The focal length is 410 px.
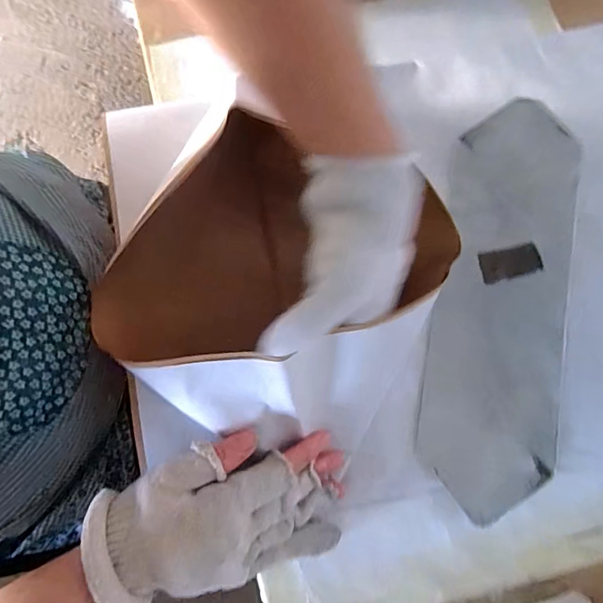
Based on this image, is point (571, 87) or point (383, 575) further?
point (571, 87)

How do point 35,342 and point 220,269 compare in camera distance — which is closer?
point 35,342

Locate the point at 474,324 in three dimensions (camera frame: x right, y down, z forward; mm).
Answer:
(135, 18, 323)

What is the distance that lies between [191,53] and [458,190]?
27.4 centimetres

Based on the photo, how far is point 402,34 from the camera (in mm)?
389

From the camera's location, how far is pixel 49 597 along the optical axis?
24.3cm

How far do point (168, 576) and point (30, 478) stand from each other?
0.141m

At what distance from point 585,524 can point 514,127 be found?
0.314m

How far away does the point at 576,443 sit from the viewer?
29.9cm

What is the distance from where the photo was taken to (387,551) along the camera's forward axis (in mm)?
296

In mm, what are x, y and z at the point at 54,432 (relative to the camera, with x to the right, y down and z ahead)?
(-181, 96, 303)

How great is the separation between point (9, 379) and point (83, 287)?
7.9 cm

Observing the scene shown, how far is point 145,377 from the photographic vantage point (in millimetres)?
276

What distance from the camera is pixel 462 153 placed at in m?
0.354

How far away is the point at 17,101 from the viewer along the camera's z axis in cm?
115.1

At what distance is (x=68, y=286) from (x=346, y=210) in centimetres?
21.3

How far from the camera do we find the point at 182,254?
1.135ft

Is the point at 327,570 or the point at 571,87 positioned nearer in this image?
the point at 327,570

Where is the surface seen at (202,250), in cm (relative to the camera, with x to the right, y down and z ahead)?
(-8.4, -4.3, 35.0)

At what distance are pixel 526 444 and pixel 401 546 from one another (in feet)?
0.381

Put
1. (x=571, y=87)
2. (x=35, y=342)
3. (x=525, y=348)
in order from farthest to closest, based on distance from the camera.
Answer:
(x=571, y=87) > (x=525, y=348) > (x=35, y=342)

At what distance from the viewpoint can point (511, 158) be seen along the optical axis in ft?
1.143

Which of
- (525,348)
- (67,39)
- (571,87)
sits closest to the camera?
(525,348)
